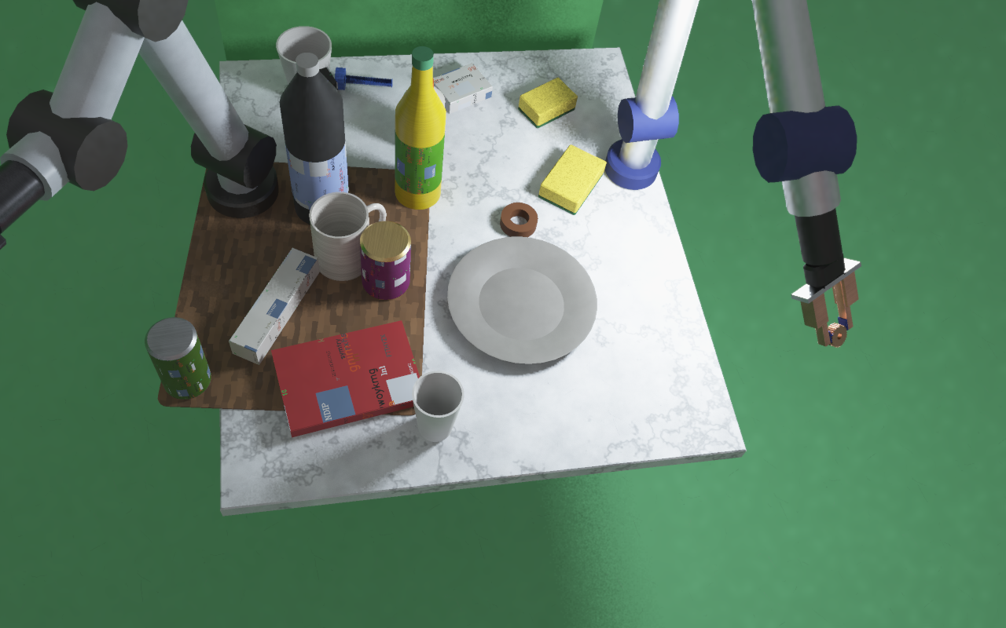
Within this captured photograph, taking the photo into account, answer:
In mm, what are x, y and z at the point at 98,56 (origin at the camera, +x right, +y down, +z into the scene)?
(-449, -286, 1027)

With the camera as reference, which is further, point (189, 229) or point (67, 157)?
point (189, 229)

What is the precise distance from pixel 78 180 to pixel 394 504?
115.0cm

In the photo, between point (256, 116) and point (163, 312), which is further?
point (163, 312)

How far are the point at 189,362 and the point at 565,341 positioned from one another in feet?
1.77

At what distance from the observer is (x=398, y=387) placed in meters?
1.32

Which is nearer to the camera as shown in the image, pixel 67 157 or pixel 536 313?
pixel 67 157

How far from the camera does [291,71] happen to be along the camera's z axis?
1.55m

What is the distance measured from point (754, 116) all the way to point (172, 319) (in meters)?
2.03

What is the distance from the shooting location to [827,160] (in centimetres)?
93.0

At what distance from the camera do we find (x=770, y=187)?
261.4 centimetres

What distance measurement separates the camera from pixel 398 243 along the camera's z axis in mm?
1342

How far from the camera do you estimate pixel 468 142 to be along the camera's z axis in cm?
160.8

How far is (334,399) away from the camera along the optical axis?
1300 millimetres

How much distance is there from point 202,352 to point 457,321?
0.37 meters

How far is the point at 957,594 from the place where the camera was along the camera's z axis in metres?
2.04

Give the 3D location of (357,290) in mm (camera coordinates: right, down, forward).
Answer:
(-225, -37, 1423)
